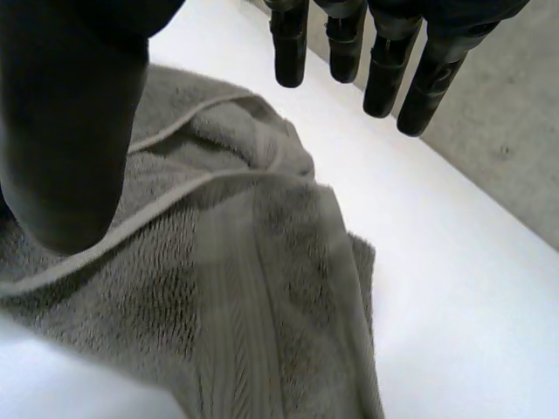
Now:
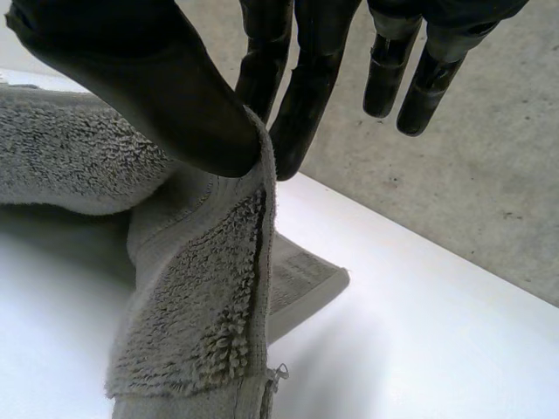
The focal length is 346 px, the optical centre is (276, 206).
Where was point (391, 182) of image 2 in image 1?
[502, 154]
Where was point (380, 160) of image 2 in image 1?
[496, 125]
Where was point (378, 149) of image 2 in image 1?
[498, 113]
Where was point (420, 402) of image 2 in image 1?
[469, 385]
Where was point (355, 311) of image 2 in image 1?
[425, 280]
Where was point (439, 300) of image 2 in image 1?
[519, 293]
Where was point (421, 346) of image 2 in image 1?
[485, 333]
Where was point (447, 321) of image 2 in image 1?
[521, 316]
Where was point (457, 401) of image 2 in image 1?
[508, 395]
